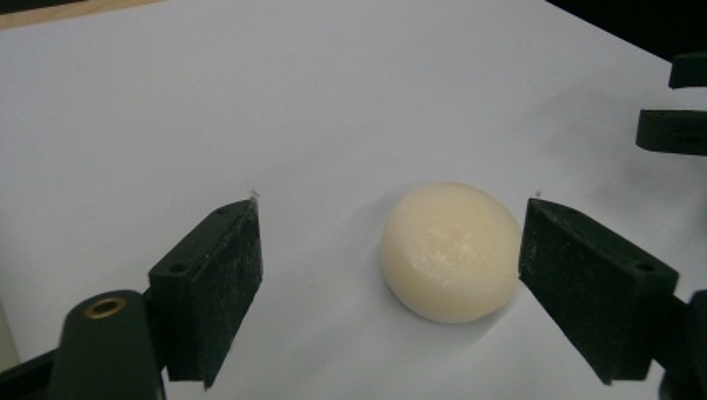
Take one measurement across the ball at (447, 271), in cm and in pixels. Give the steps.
Real size ~ 6.6 cm
Opposite edges: (444, 322), (455, 184)
Size in pixels = sqrt((455 - 444)**2 + (322 - 184)**2) = 138 px
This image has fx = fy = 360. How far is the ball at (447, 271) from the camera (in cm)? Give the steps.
Depth = focal length * real size / size in pixels = 360 * 6.6 / 138 = 17.2 cm
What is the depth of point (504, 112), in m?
0.279
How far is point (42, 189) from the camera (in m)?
0.195
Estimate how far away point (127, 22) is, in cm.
30.1
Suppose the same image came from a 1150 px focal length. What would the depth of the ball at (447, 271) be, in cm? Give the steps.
Depth = focal length * real size / size in pixels = 1150 * 6.6 / 138 = 55.0 cm
